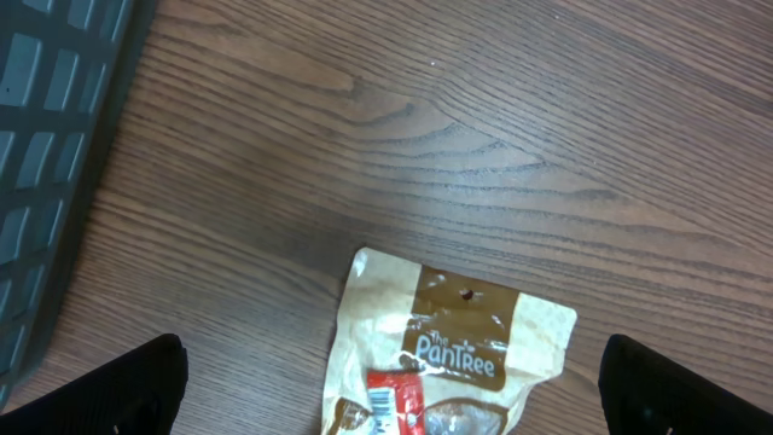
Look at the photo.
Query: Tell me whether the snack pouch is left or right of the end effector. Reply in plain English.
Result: The answer is right.
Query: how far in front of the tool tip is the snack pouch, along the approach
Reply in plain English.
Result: Approximately 118 mm.
